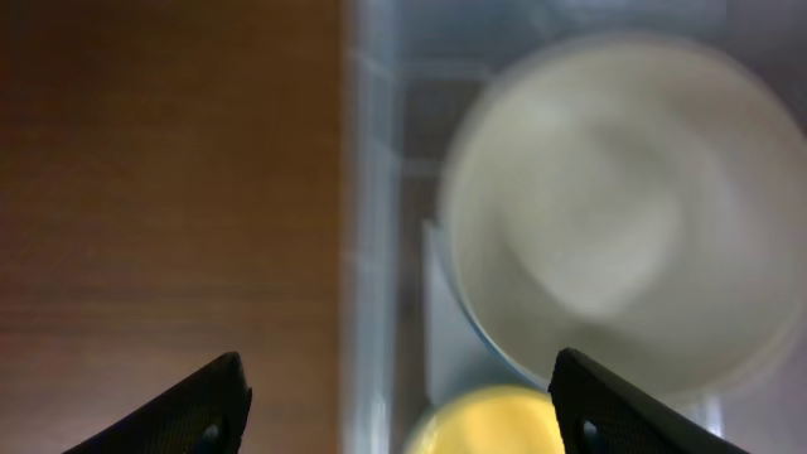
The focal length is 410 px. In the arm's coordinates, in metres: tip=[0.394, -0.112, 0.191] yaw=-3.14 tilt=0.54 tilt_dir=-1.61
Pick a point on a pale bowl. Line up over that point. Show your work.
Pale bowl: pixel (619, 216)
Going straight down, the gripper lands at: (395, 297)
Offset right in the image: about 0.149 m
Offset up in the image: about 0.057 m
Image right, in the arm's axes = (cos(yaw), sin(yaw)) = (cos(-3.14), sin(-3.14)) = (-1.000, -0.002)
Image up, in the arm's axes = (-sin(yaw), cos(yaw)) = (0.002, -1.000)
Move = offset right * image right + offset up * image up = 0.149 * (-1.000, -0.002) + 0.057 * (0.002, -1.000) = (-0.149, -0.057) m
New position = tip + move = (0.394, -0.112) + (-0.149, -0.057) = (0.245, -0.169) m
Length of the move = sqrt((-0.149)^2 + (-0.057)^2) = 0.160 m
Lined up before the move (within 0.02 m)? 0.160 >= 0.02, so no
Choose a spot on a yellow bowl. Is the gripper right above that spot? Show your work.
Yellow bowl: pixel (486, 423)
Going straight down, the gripper lands at: (395, 297)
Offset right in the image: about 0.058 m
Offset up in the image: about -0.075 m
Image right, in the arm's axes = (cos(yaw), sin(yaw)) = (cos(-3.14), sin(-3.14)) = (-1.000, -0.002)
Image up, in the arm's axes = (-sin(yaw), cos(yaw)) = (0.002, -1.000)
Move = offset right * image right + offset up * image up = 0.058 * (-1.000, -0.002) + (-0.075) * (0.002, -1.000) = (-0.058, 0.075) m
New position = tip + move = (0.394, -0.112) + (-0.058, 0.075) = (0.336, -0.037) m
Length of the move = sqrt((-0.058)^2 + 0.075^2) = 0.095 m
Lined up (within 0.02 m)? 0.095 >= 0.02, so no
